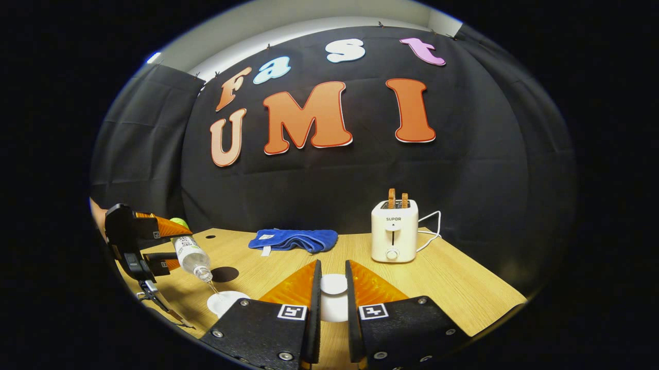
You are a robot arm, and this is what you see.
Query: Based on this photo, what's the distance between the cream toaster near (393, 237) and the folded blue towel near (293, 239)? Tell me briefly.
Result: ~0.332m
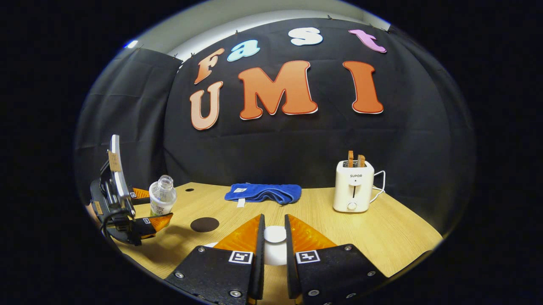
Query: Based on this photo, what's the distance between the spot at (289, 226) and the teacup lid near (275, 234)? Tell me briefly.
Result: ~0.016m
